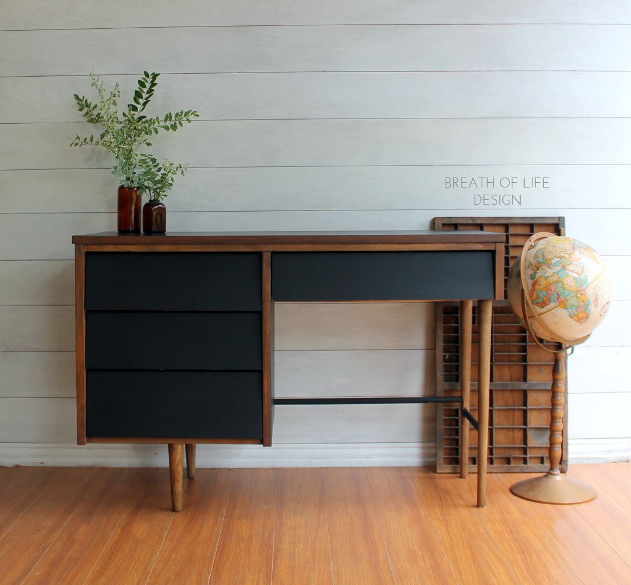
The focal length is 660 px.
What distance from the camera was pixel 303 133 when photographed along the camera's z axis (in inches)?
101

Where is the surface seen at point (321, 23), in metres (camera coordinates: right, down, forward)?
(0.03, -1.03, 2.53)

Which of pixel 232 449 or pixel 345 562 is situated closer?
pixel 345 562

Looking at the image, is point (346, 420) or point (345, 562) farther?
point (346, 420)

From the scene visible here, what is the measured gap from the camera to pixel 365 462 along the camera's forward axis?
8.65 feet

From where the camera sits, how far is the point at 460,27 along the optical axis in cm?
253

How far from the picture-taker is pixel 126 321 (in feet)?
6.87

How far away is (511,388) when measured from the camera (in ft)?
8.45

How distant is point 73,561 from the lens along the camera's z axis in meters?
1.87

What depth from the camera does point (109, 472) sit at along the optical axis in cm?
260

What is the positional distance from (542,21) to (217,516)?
2.17 m

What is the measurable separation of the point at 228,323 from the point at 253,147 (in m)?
0.82

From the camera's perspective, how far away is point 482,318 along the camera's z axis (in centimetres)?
219

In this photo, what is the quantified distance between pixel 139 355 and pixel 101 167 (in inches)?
34.8

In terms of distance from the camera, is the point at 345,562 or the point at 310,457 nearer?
the point at 345,562

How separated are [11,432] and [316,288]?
1493 mm

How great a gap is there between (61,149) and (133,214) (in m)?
0.50

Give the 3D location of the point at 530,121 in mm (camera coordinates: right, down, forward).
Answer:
(839, -665, 2565)

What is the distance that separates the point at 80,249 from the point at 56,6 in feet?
3.58

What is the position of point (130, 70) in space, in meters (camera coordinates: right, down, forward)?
(-0.71, -0.85, 2.55)

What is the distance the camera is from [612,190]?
8.51 feet
